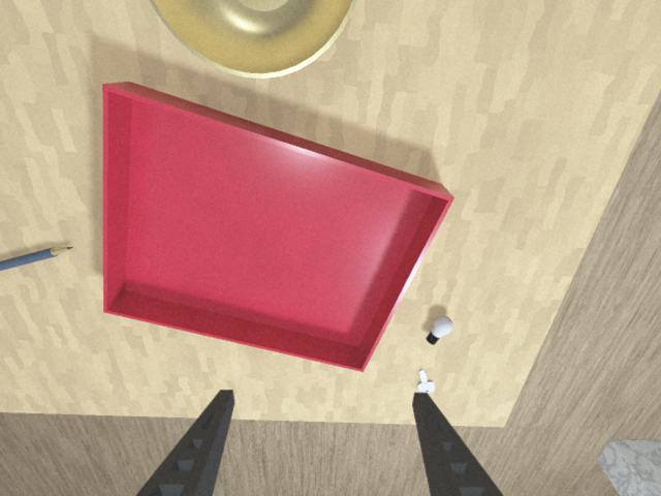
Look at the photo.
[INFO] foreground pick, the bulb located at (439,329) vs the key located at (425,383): The bulb
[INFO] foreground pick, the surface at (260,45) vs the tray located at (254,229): The surface at (260,45)
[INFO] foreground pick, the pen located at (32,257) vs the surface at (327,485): The pen located at (32,257)
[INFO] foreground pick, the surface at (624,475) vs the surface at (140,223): The surface at (140,223)
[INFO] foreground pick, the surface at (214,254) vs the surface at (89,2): The surface at (89,2)
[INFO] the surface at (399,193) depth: 34.3 cm
